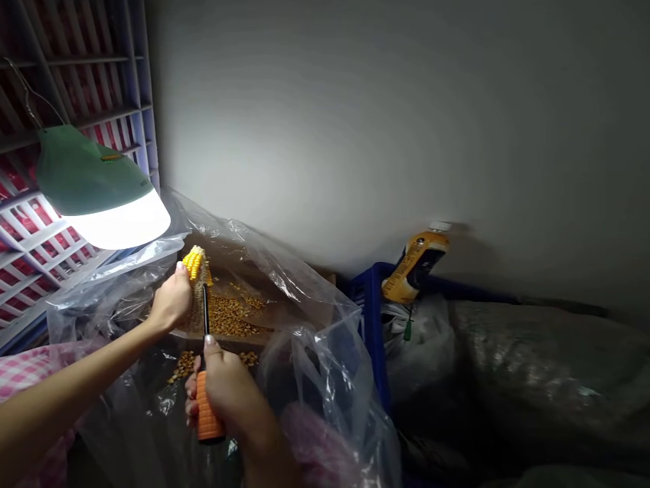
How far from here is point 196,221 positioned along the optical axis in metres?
0.53

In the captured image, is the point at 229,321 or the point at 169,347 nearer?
the point at 169,347

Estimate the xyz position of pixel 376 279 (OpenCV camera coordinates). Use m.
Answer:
(0.102, 0.103, 0.584)

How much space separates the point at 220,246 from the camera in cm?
55.2

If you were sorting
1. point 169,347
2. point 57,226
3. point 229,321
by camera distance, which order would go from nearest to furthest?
point 57,226 < point 169,347 < point 229,321

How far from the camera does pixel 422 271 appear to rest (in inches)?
21.25

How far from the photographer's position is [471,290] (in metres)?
0.71

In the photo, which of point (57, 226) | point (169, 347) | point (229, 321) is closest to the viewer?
point (57, 226)

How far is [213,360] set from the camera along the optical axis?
215mm

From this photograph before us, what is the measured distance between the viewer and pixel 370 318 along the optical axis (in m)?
0.50

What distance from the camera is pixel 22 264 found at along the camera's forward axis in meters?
0.18

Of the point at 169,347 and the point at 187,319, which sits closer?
the point at 187,319

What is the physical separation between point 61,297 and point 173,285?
13.0 cm

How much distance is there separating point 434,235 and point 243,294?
52.2 cm

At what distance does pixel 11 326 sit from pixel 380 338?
21.41 inches

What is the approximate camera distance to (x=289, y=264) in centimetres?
47.7

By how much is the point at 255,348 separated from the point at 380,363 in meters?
0.22

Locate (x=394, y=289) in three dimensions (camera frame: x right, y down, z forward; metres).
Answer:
(0.129, 0.122, 0.550)

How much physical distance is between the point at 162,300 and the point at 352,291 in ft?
1.57

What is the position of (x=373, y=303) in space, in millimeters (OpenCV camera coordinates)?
(88, 156, 520)

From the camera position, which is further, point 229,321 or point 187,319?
point 229,321

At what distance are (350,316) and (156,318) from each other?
0.27 m

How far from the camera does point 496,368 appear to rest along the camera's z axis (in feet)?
1.63
